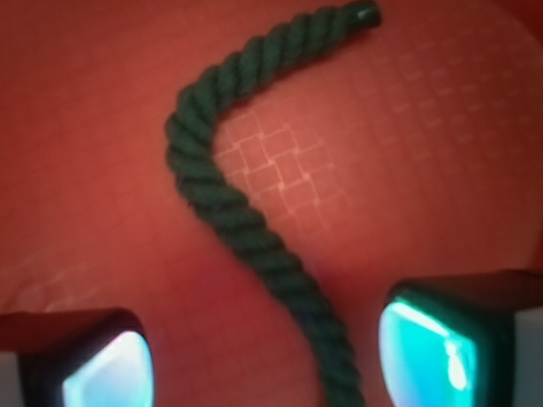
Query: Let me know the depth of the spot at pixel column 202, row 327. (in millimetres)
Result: 94 millimetres
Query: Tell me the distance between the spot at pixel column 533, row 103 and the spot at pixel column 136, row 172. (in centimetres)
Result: 14 centimetres
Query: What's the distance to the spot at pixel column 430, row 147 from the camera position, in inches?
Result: 4 inches
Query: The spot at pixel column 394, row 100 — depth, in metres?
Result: 0.10 metres
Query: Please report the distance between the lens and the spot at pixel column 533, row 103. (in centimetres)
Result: 11 centimetres
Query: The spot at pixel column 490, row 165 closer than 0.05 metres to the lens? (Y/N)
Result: N
